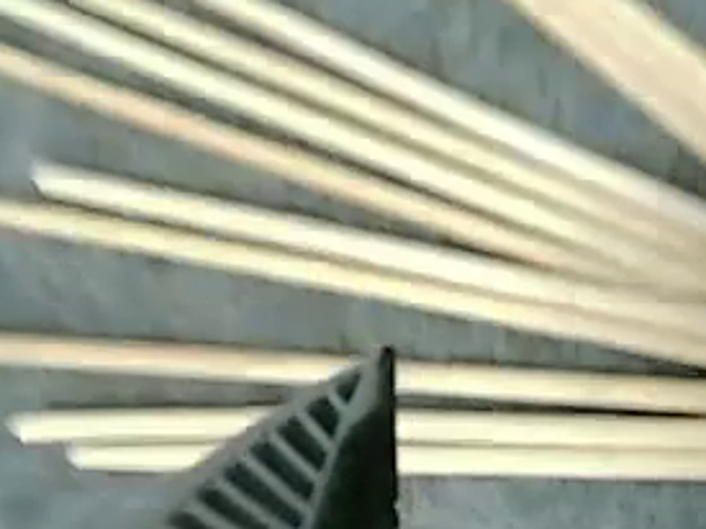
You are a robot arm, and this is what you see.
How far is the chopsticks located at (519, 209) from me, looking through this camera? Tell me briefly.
The camera sees the chopsticks located at (519, 209) at a depth of 8.9 inches.
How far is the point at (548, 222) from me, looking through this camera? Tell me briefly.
The camera sees the point at (548, 222) at a depth of 8.8 inches.
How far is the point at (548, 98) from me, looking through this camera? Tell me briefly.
The camera sees the point at (548, 98) at a depth of 9.1 inches.
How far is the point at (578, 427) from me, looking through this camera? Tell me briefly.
The camera sees the point at (578, 427) at a depth of 8.5 inches.
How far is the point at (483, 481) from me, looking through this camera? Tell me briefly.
The camera sees the point at (483, 481) at a depth of 8.7 inches.
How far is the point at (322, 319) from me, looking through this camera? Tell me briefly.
The camera sees the point at (322, 319) at a depth of 9.3 inches.
